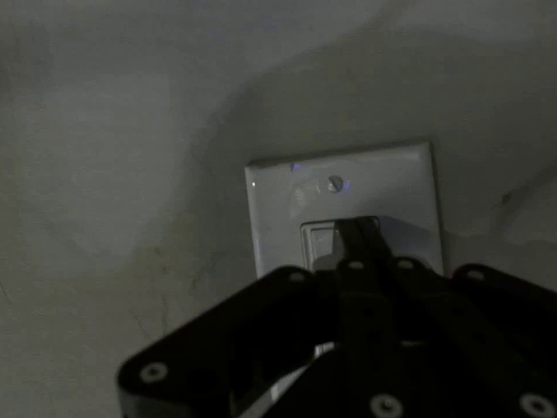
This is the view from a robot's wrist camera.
1. Tell me how far into the scene the switch at (290,204) sits, measured from the camera. In inches, please. Return JSON.
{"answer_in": 7.3}
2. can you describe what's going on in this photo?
a dark gripper is reaching up to a light switch on a pale wall, with its fingertips right over the switch. the switch sits in a light-coloured plate with a screw near the top. the scene is dim, and there are soft shadows on the wall.
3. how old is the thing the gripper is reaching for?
i can't tell its age from a photo.
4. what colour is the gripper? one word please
black
5. Which one is farther, camera-wise: point (31,80) or point (317,19)? Return JSON.
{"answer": "point (31,80)"}
